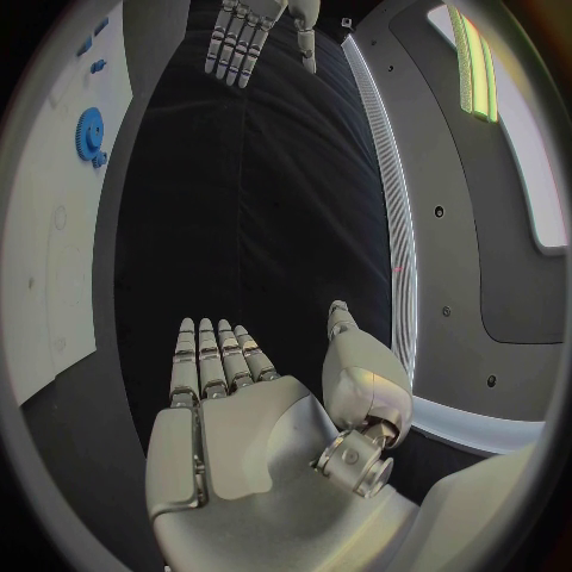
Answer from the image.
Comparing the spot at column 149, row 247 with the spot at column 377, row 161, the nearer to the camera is the spot at column 149, row 247.
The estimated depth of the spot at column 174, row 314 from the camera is 0.45 m.
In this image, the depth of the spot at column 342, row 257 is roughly 0.86 m.
